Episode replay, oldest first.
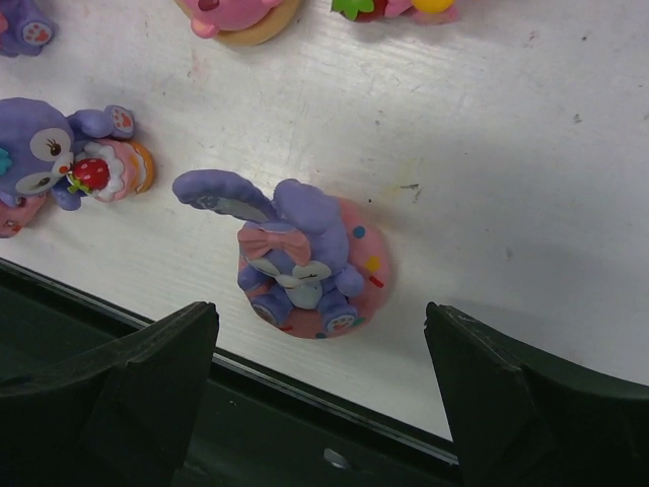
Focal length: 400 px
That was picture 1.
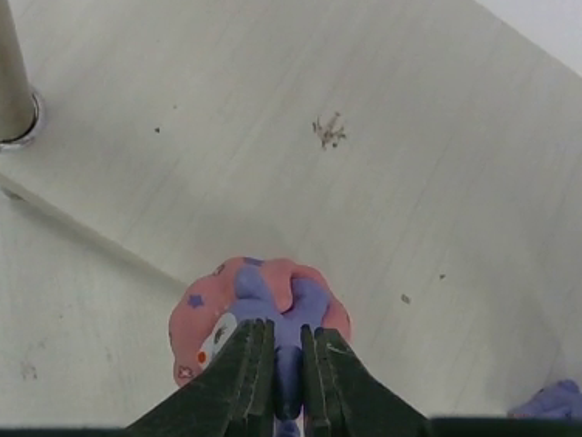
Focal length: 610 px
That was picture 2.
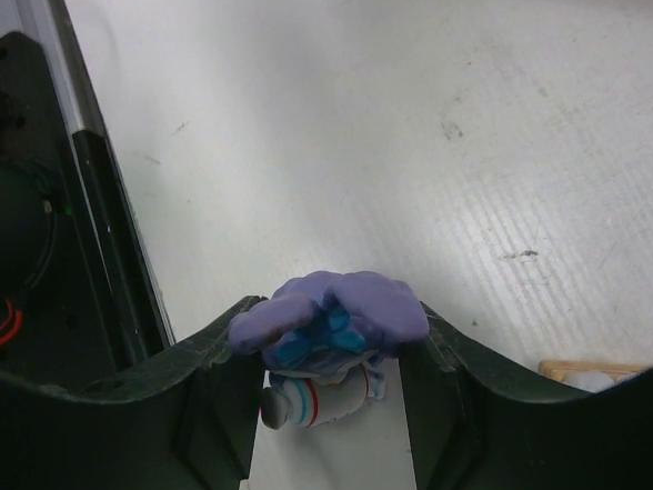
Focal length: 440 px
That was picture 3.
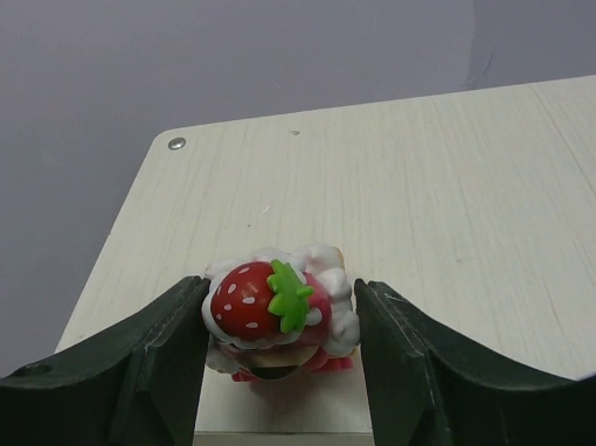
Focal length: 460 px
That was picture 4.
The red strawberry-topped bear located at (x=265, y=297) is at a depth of 11 cm.
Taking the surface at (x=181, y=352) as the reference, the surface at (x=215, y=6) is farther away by 28 cm.
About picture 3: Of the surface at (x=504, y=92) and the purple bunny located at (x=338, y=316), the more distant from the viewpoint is the surface at (x=504, y=92).
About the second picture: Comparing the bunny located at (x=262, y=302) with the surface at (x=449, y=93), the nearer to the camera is the bunny located at (x=262, y=302).
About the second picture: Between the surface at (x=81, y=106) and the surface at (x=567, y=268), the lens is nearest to the surface at (x=81, y=106).
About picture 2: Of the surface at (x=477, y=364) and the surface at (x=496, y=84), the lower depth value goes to the surface at (x=477, y=364).
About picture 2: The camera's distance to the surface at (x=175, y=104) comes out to 25 cm.
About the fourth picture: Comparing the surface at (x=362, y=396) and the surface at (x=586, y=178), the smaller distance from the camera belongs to the surface at (x=362, y=396).
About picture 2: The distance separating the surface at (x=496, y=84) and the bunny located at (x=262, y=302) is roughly 18 cm.
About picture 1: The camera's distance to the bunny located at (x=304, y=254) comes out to 12 cm.
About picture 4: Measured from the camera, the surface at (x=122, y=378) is 7 cm away.
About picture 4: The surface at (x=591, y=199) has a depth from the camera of 20 cm.
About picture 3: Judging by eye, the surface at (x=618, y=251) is 14 cm from the camera.
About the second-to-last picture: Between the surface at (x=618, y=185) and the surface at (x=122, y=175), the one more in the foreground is the surface at (x=618, y=185).
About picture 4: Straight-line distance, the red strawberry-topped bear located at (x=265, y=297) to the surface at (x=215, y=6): 34 cm.
